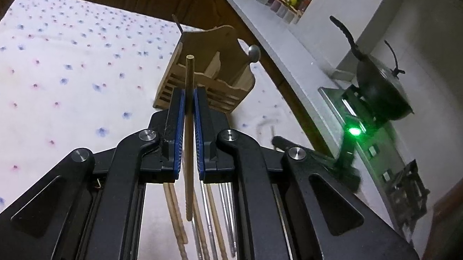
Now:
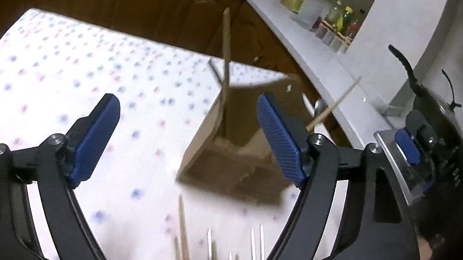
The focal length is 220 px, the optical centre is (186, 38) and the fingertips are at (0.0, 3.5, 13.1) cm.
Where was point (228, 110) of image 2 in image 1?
[186, 46]
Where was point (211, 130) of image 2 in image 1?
[174, 59]
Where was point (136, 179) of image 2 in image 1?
[125, 105]
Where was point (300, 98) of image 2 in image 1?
[236, 39]
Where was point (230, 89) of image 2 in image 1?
[187, 33]
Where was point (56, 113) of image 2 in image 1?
[62, 63]
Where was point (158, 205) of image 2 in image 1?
[142, 121]
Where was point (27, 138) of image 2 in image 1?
[43, 83]
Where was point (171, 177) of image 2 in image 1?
[150, 103]
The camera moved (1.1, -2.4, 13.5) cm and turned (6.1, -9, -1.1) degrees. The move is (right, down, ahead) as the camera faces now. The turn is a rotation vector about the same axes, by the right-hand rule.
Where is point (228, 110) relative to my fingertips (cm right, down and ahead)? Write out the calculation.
Same point in image 1: (186, 46)
Lens distortion: small
Corrected for the turn = (186, 46) rotated by (-6.1, 9, 1.1) degrees = (221, 70)
Shift in y = 70 - 110 = -40 px
Pixels from centre = 70 - 38 = 32 px
Depth = (focal length * move down - pixels from centre * move ahead) / shift = (220 * (-2.4) - 32 * 13.5) / (-40) = (-528 - 432) / (-40) = -960 / (-40) = 24.0 cm
Right of the camera ~ 4.8 cm
Down from the camera ~ 8.4 cm
Offset = (right, down, depth) - fingertips = (4.8, 8.4, 24.0) - (0.0, 3.5, 13.1) = (4.8, 4.9, 10.9) cm
If I closed now, would that point be between the fingertips? no
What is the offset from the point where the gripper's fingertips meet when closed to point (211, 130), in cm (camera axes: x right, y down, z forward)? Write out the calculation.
Same point in image 1: (174, 59)
Lens distortion: too large to triangulate
Depth by eye ~ 20.2 cm
Right of the camera ~ 2.4 cm
Down from the camera ~ 9.1 cm
Offset = (right, down, depth) - fingertips = (2.4, 9.1, 20.2) - (0.0, 3.5, 13.1) = (2.4, 5.6, 7.1) cm
If I closed now, would that point be between the fingertips? no
